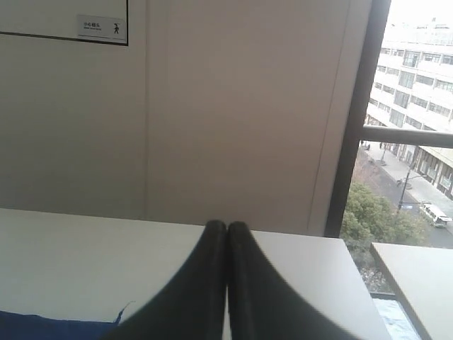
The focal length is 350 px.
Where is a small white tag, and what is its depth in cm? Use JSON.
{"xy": [100, 28], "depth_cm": 91.6}
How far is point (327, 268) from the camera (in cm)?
72.3
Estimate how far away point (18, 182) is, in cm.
103.8
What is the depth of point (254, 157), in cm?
102.8
